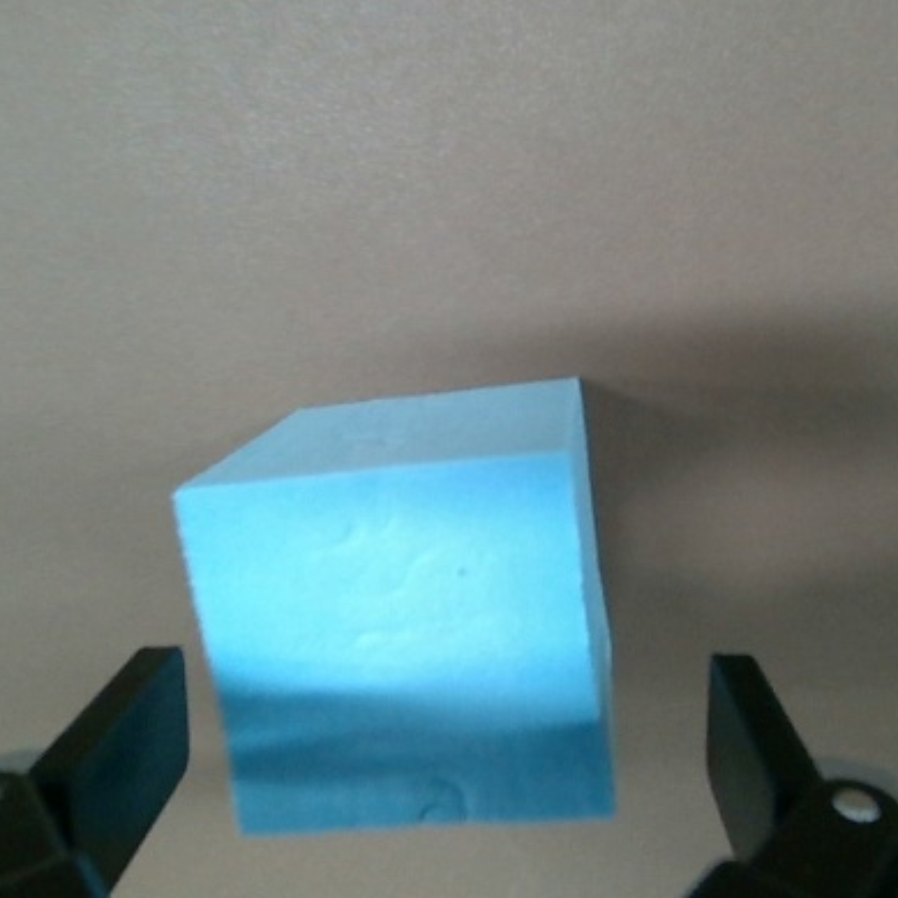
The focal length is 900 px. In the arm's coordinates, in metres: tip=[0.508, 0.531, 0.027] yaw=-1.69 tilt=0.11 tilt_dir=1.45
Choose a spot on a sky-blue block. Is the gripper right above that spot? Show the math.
Sky-blue block: pixel (395, 601)
Going straight down, the gripper lands at: (454, 672)
Offset right in the image ≈ -0.002 m
Offset up in the image ≈ 0.028 m
Image right, in the arm's axes = (cos(yaw), sin(yaw)) = (cos(-1.69), sin(-1.69)) = (-0.119, -0.993)
Image up, in the arm's axes = (-sin(yaw), cos(yaw)) = (0.993, -0.119)
Move = offset right × image right + offset up × image up = -0.002 × (-0.119, -0.993) + 0.028 × (0.993, -0.119) = (0.028, -0.001) m
Goal = tip + move = (0.508, 0.531) + (0.028, -0.001) = (0.536, 0.530) m
Length of the move = √(0.028² + (-0.001)²) = 0.028 m
Lined up (within 0.02 m)? 0.028 ≥ 0.02, so no
